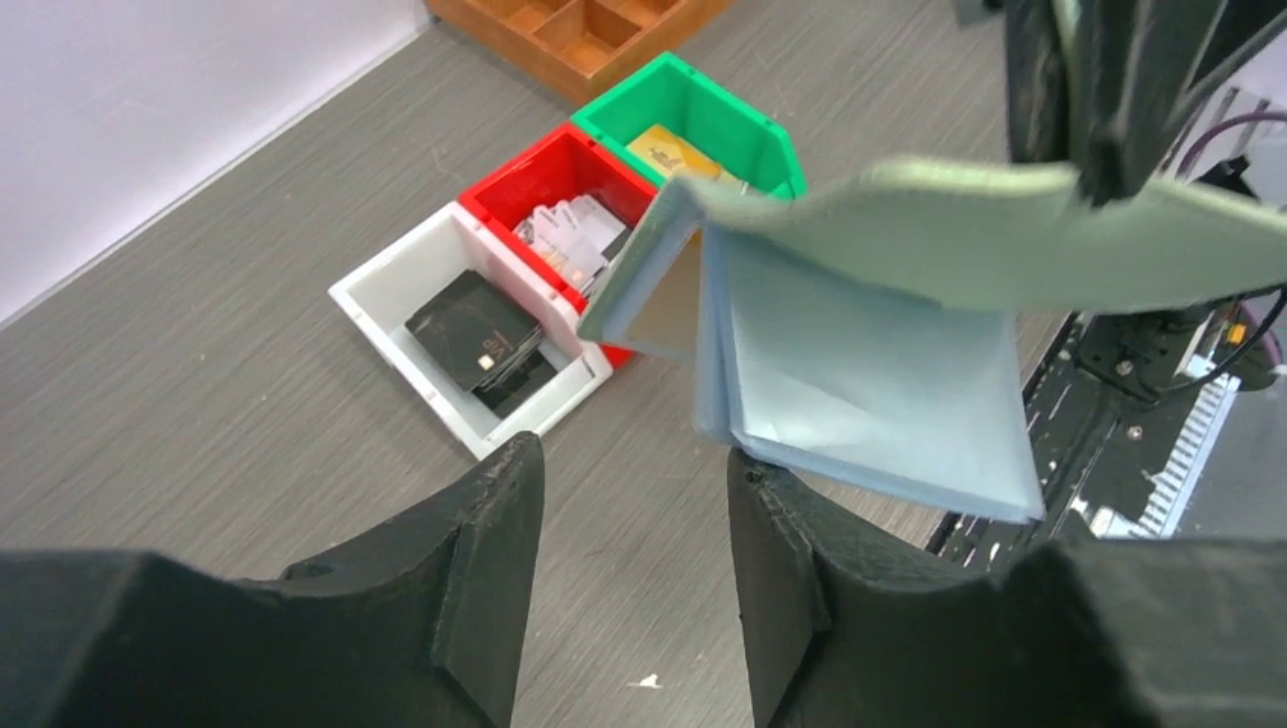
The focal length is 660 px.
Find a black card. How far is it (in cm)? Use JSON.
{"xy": [471, 326], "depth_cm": 52.2}
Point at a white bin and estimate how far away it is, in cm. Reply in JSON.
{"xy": [448, 246], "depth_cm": 52.9}
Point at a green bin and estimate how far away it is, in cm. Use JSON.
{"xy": [668, 97], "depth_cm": 60.7}
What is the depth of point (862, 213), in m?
0.097
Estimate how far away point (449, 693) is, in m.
0.077
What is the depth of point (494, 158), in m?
0.639
